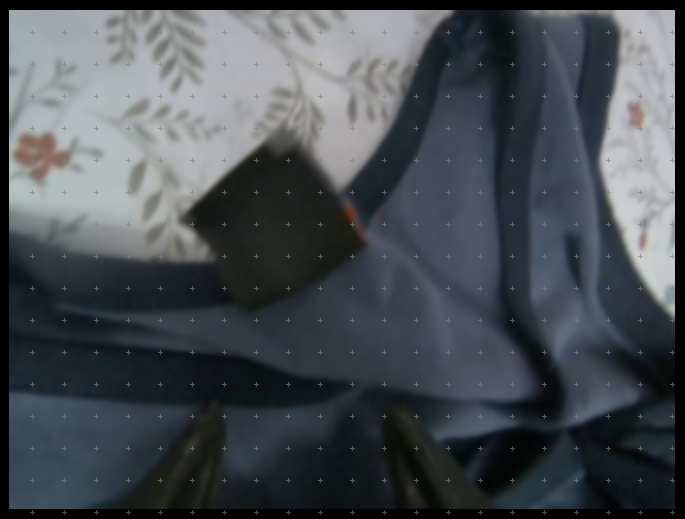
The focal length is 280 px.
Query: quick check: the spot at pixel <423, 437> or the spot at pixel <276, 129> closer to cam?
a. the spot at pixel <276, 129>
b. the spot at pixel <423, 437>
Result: b
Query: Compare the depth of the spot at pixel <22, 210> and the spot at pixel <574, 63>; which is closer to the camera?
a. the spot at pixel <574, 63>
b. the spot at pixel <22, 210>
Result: b
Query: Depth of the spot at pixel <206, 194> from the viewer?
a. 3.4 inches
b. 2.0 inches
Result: a
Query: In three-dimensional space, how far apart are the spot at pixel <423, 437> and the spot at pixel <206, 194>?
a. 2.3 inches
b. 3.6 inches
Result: b
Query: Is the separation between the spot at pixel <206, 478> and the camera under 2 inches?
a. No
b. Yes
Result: a
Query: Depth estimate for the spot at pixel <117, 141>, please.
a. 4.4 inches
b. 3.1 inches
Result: b
